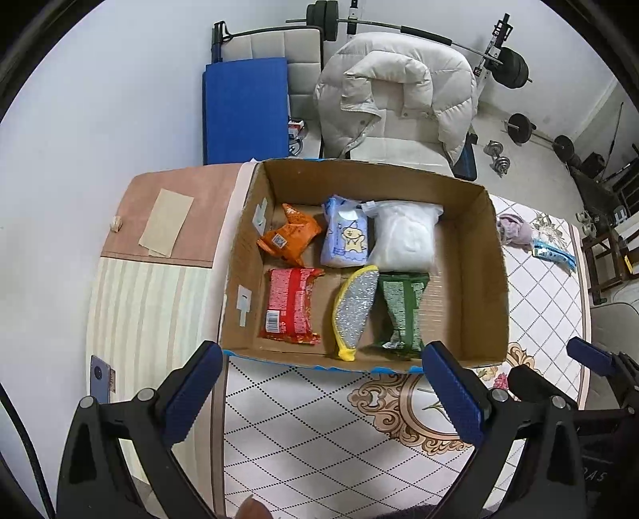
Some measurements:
(1) Pick the farther one: the white jacket or the white bag.
Solution: the white jacket
(2) Quick question, how long is the blue tissue pack at (344, 247), in centimeters? No need to be exact.
Solution: 10cm
(3) Find the depth of the blue tissue pack at (344, 247). (in centimeters) No need to be exact.
Solution: 34cm
